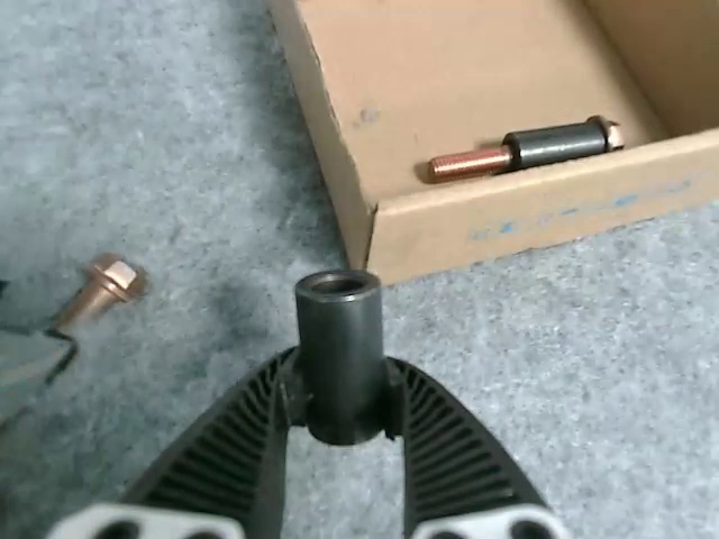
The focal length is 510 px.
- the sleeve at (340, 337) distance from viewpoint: 11 centimetres
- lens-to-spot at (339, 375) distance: 11 centimetres
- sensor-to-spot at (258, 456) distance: 9 centimetres
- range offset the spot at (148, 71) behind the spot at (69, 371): 6 centimetres
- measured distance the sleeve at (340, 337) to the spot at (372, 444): 6 centimetres
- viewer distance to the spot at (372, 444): 15 centimetres
